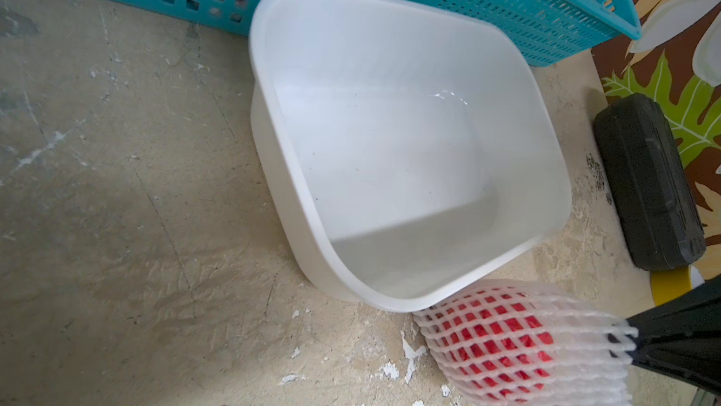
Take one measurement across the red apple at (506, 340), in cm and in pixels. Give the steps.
Real size ≈ 6.3 cm
Endpoints: (445, 364), (543, 326)
Apparent size = √((543 − 445)² + (364 − 326)²) = 105 px
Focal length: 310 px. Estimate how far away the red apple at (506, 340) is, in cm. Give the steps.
Depth = focal length × real size / apparent size = 310 × 6.3 / 105 = 18.6 cm
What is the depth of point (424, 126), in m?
0.274
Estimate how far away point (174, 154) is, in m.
0.164
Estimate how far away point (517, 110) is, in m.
0.283
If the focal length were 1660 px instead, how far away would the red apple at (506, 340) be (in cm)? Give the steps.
Depth = focal length × real size / apparent size = 1660 × 6.3 / 105 = 99.6 cm
